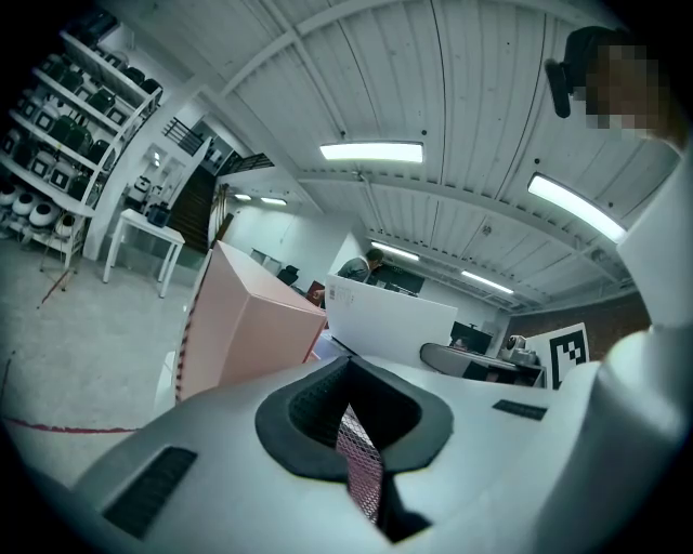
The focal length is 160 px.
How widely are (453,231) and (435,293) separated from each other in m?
2.157

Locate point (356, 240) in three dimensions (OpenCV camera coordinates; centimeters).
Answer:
(22.4, -87.4, 394.2)

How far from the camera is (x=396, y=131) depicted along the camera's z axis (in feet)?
4.602

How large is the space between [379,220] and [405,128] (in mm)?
2183

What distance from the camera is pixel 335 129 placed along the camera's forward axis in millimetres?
1675

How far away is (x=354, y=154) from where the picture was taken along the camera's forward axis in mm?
1528

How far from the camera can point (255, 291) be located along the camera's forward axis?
82 mm

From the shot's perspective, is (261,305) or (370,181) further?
(370,181)

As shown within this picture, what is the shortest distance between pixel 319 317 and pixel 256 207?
238.47 inches

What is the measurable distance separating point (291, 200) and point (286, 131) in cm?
243.7

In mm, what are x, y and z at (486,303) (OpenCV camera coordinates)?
(3878, 761, 3729)

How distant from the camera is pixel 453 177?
161.5 centimetres

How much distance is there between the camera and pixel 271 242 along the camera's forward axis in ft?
13.715

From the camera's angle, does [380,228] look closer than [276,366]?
No

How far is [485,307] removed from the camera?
12.192 ft

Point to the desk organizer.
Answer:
(363, 465)

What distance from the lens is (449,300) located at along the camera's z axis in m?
4.051

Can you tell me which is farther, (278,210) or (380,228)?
(278,210)
